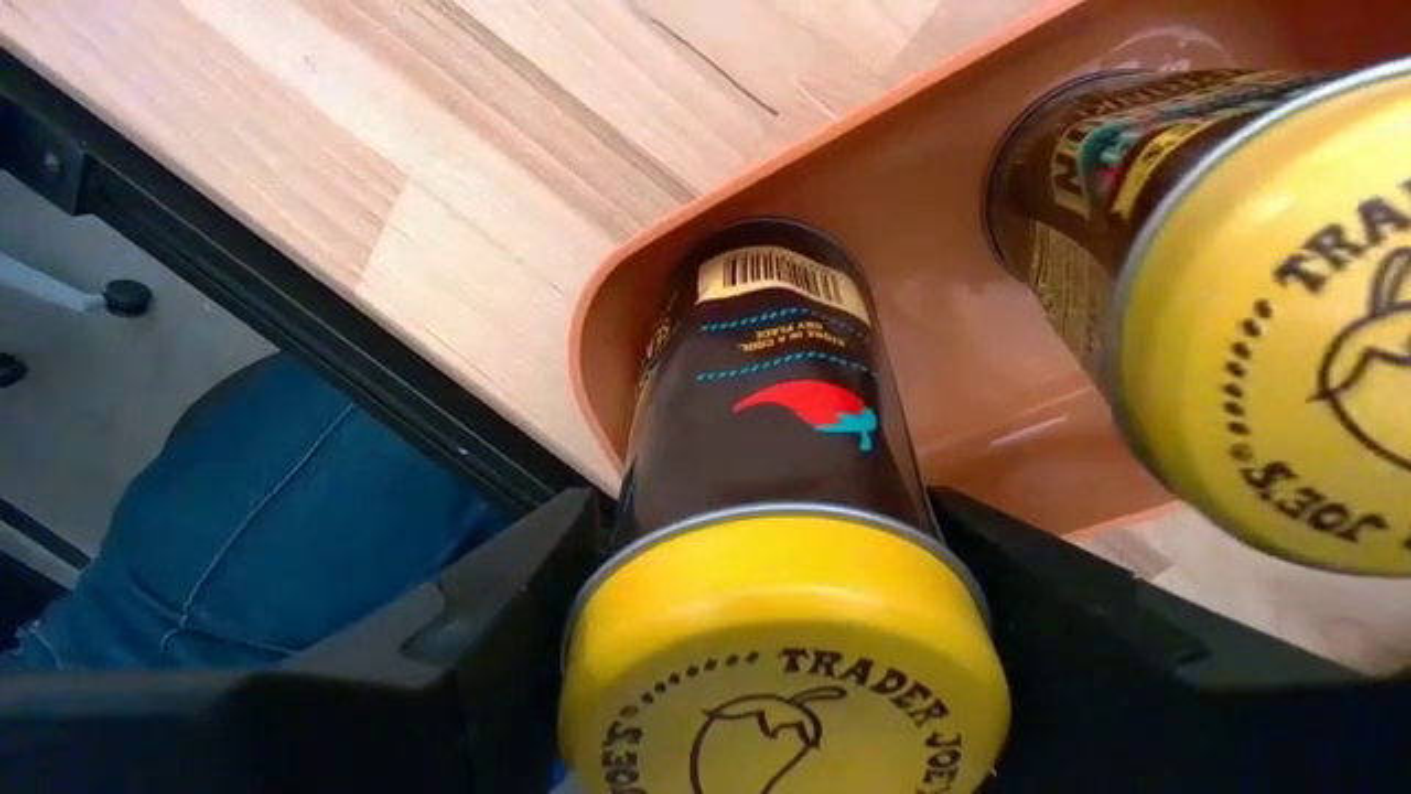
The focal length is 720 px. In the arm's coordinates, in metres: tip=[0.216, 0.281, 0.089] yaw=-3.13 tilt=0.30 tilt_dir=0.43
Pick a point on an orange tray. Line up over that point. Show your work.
Orange tray: pixel (929, 367)
Where the gripper would land: (768, 517)
Error right in the image ~ 0.025 m
Error up in the image ~ -0.013 m, after correcting for the viewing angle (in raw pixels, the point is above the landing spot)
Image right, in the arm's axes = (cos(yaw), sin(yaw)) = (cos(-3.13), sin(-3.13)) = (-1.000, -0.012)
Image up, in the arm's axes = (-sin(yaw), cos(yaw)) = (0.012, -1.000)
Move = error right * image right + error up * image up = 0.025 * (-1.000, -0.012) + (-0.013) * (0.012, -1.000) = (-0.025, 0.013) m
Target = tip + move = (0.216, 0.281) + (-0.025, 0.013) = (0.191, 0.294) m
Length of the move = sqrt((-0.025)**2 + 0.013**2) = 0.028 m
Lined up already (within 0.02 m)? 0.028 >= 0.02, so no
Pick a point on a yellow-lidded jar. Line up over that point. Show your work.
Yellow-lidded jar: pixel (779, 592)
Where the gripper would land: (768, 517)
Error right in the image ~ 0.007 m
Error up in the image ~ 0.019 m, after correcting for the viewing angle (in raw pixels, the point is below the landing spot)
Image right, in the arm's axes = (cos(yaw), sin(yaw)) = (cos(-3.13), sin(-3.13)) = (-1.000, -0.012)
Image up, in the arm's axes = (-sin(yaw), cos(yaw)) = (0.012, -1.000)
Move = error right * image right + error up * image up = 0.007 * (-1.000, -0.012) + 0.019 * (0.012, -1.000) = (-0.007, -0.019) m
Target = tip + move = (0.216, 0.281) + (-0.007, -0.019) = (0.209, 0.262) m
Length of the move = sqrt((-0.007)**2 + (-0.019)**2) = 0.02025 m
Lined up already (within 0.02 m)? 0.02025 >= 0.02, so no
